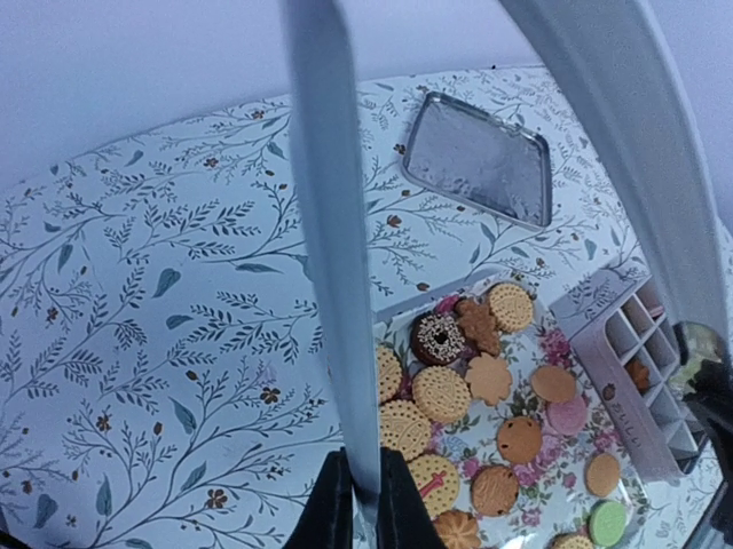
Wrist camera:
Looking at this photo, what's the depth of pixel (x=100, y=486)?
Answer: It's about 21.7 cm away.
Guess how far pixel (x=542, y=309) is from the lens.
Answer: 34.4 cm.
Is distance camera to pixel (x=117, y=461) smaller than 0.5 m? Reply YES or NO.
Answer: YES
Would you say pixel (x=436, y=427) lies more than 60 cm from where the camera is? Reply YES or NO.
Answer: NO
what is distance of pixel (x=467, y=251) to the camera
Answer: Somewhere near 38.0 cm.
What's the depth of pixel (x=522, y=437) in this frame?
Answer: I'd estimate 28.4 cm.
